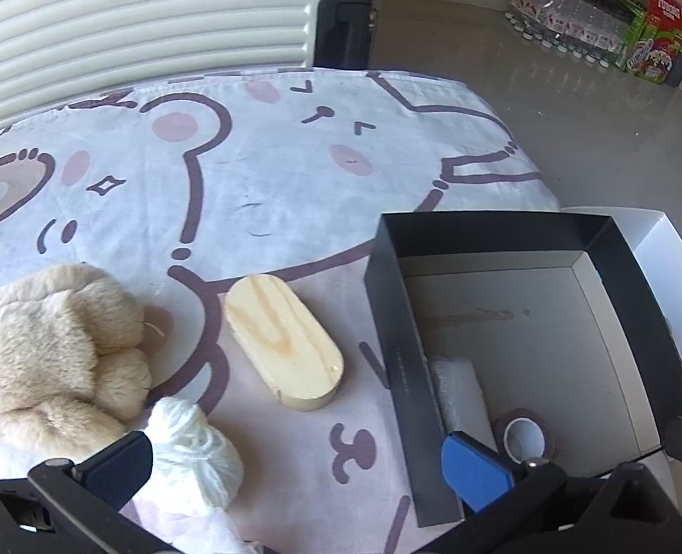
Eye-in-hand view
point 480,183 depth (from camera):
39.9 cm
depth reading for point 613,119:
93.8 cm
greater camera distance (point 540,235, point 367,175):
Point 367,175
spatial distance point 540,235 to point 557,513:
26.5 cm
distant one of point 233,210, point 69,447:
Point 233,210
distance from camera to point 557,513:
8.0 cm
